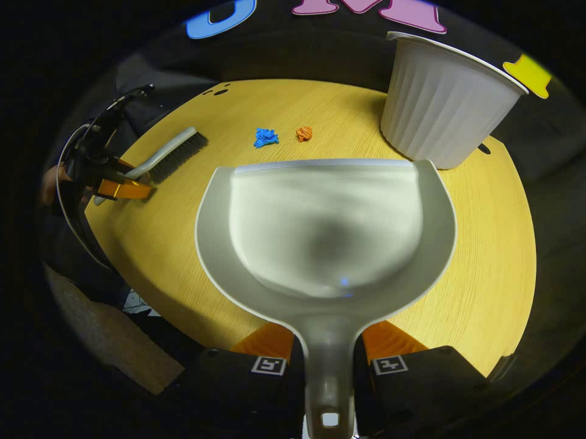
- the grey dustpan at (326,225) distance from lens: 6 inches
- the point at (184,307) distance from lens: 8 inches
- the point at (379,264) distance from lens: 6 inches
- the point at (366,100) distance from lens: 15 inches
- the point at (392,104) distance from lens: 9 inches
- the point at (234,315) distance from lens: 8 inches
